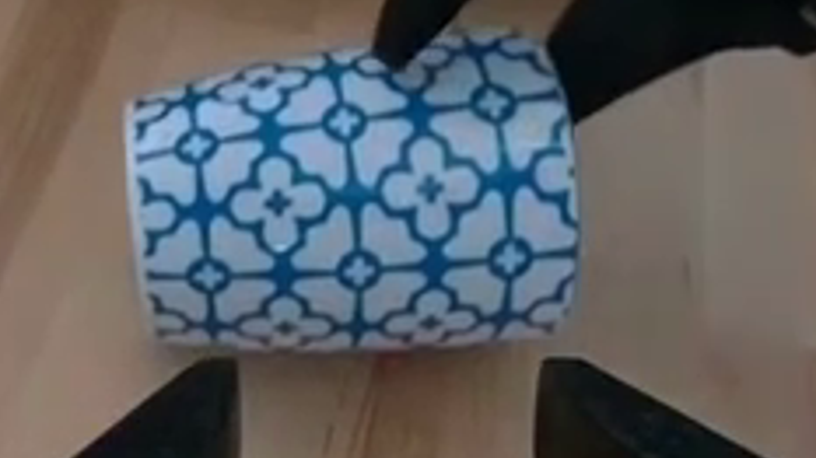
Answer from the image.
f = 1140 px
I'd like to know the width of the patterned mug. 0.072m.
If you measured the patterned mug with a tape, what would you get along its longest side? 0.104m.
